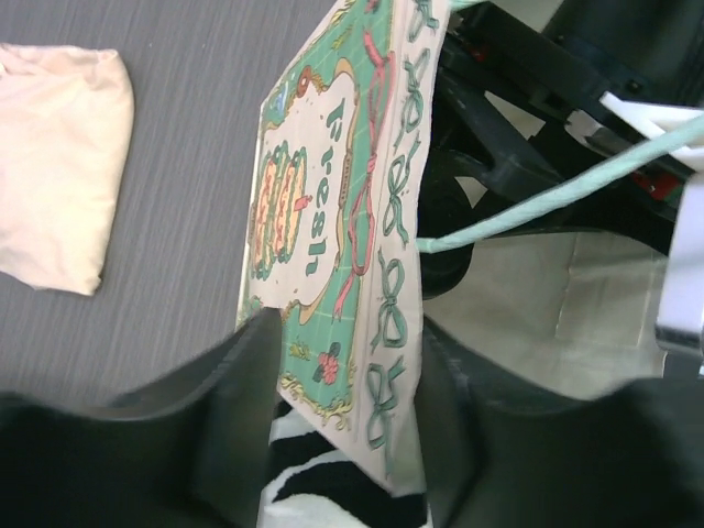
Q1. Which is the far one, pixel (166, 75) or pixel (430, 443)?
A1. pixel (166, 75)

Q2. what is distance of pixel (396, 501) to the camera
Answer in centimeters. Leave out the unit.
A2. 30.5

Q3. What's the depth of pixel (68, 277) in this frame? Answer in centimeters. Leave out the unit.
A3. 43.4

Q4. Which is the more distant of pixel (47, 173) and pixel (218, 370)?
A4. pixel (47, 173)

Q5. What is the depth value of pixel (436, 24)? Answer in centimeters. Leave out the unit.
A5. 12.0

